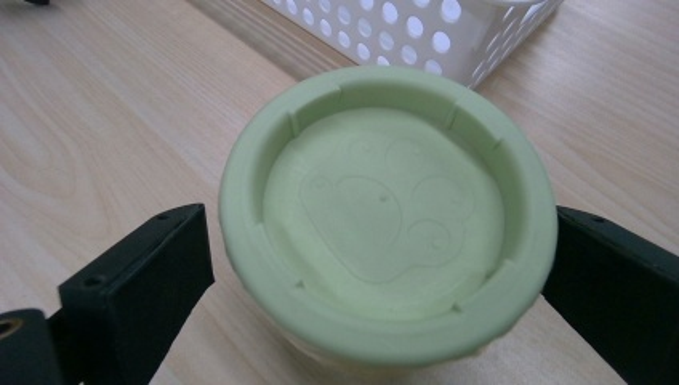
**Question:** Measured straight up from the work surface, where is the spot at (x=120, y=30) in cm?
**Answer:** 0.0

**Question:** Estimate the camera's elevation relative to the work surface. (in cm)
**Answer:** 14.7

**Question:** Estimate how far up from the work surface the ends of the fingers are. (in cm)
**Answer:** 4.5

